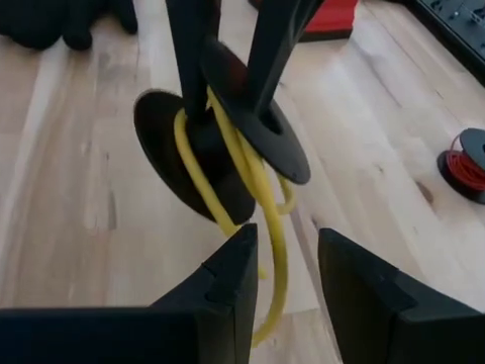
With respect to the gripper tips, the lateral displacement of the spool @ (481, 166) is 178 millimeters right.
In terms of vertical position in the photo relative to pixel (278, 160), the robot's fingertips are further down.
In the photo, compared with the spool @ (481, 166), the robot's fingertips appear lower.
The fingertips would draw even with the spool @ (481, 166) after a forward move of 170 millimeters.
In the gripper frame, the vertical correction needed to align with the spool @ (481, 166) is 27 millimeters down.
